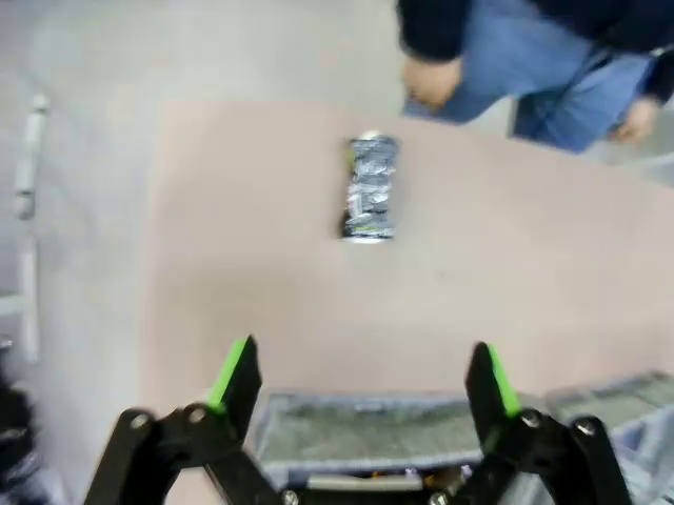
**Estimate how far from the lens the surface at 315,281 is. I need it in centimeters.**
The surface at 315,281 is at a depth of 38.9 cm.

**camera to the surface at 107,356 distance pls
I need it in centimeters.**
Along the camera's viewing axis, the surface at 107,356 is 116.5 cm out.

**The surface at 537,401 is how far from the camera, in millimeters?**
Measured from the camera, the surface at 537,401 is 418 mm away.

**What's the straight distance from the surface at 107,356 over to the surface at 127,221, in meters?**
Between the surface at 107,356 and the surface at 127,221, the distance is 0.487 m.

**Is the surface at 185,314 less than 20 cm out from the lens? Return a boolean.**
false

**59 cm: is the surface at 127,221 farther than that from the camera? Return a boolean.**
true

